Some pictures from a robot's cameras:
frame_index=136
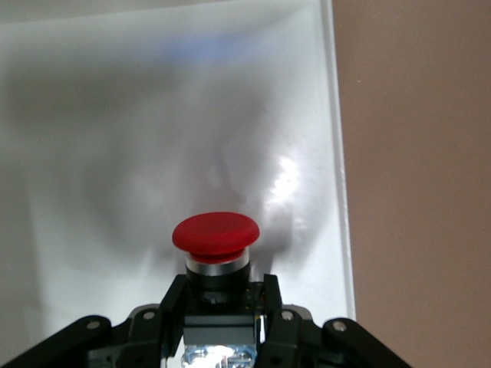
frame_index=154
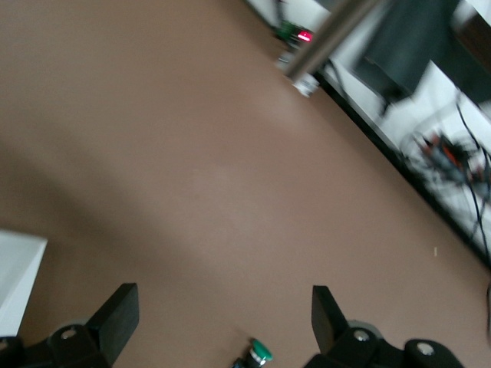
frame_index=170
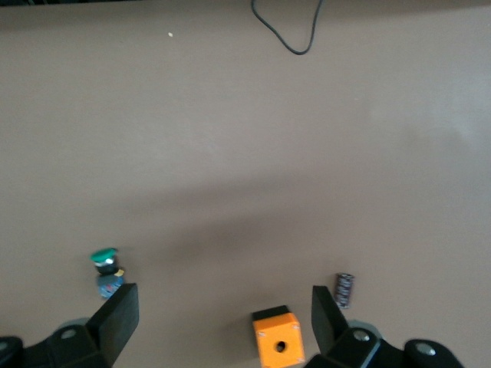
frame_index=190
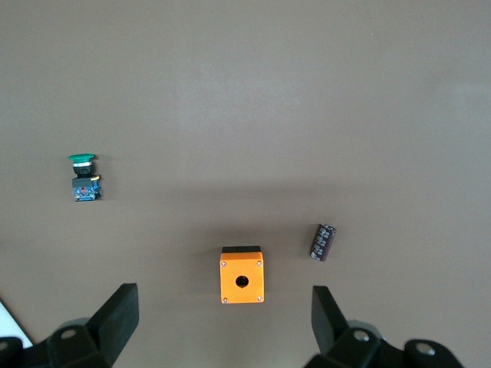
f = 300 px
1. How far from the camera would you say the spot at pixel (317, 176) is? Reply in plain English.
Looking through the camera, the spot at pixel (317, 176) is about 53.1 cm away.
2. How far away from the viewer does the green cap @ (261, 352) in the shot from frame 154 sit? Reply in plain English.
Measured from the camera, the green cap @ (261, 352) in the shot from frame 154 is 45.4 cm away.
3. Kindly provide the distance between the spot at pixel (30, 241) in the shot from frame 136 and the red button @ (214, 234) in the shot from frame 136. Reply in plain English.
The red button @ (214, 234) in the shot from frame 136 lies at a distance from the spot at pixel (30, 241) in the shot from frame 136 of about 14.8 cm.
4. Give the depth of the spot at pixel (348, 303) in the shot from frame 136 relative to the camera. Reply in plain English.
Relative to the camera, the spot at pixel (348, 303) in the shot from frame 136 sits at a depth of 21.1 cm.
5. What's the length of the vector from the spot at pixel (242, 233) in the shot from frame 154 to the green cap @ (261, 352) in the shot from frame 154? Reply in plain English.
The spot at pixel (242, 233) in the shot from frame 154 and the green cap @ (261, 352) in the shot from frame 154 sit about 18.4 cm from each other.
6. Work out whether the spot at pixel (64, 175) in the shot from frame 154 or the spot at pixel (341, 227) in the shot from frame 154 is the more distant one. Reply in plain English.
Of the spot at pixel (64, 175) in the shot from frame 154 and the spot at pixel (341, 227) in the shot from frame 154, the more remote from the camera is the spot at pixel (341, 227) in the shot from frame 154.
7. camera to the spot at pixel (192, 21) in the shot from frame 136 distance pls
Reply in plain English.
The spot at pixel (192, 21) in the shot from frame 136 sits 18.0 cm from the camera.
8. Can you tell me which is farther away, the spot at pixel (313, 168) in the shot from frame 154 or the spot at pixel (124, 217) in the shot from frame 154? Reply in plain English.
Between the spot at pixel (313, 168) in the shot from frame 154 and the spot at pixel (124, 217) in the shot from frame 154, the object deeper in the scene is the spot at pixel (313, 168) in the shot from frame 154.
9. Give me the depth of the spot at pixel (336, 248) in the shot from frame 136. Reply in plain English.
Seen from the camera, the spot at pixel (336, 248) in the shot from frame 136 lies at a depth of 20.5 cm.
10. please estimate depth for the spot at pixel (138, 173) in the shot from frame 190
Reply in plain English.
From the lens, the spot at pixel (138, 173) in the shot from frame 190 is about 52.2 cm away.
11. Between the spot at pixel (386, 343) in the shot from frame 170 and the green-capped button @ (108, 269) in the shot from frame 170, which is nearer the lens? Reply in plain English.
Comparing the green-capped button @ (108, 269) in the shot from frame 170 with the spot at pixel (386, 343) in the shot from frame 170, the nearer to the camera is the spot at pixel (386, 343) in the shot from frame 170.
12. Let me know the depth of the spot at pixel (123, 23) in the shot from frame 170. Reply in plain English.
Seen from the camera, the spot at pixel (123, 23) in the shot from frame 170 lies at a depth of 48.0 cm.
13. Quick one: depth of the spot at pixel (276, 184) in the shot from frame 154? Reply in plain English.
The spot at pixel (276, 184) in the shot from frame 154 sits 50.7 cm from the camera.
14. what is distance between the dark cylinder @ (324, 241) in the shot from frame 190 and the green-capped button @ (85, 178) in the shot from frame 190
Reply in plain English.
The estimated distance from the green-capped button @ (85, 178) in the shot from frame 190 to the dark cylinder @ (324, 241) in the shot from frame 190 is 42.4 cm.
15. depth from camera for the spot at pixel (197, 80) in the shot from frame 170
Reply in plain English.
The spot at pixel (197, 80) in the shot from frame 170 is at a depth of 50.6 cm.
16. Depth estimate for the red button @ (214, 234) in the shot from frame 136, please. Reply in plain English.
The z-distance from the camera to the red button @ (214, 234) in the shot from frame 136 is 13.0 cm.
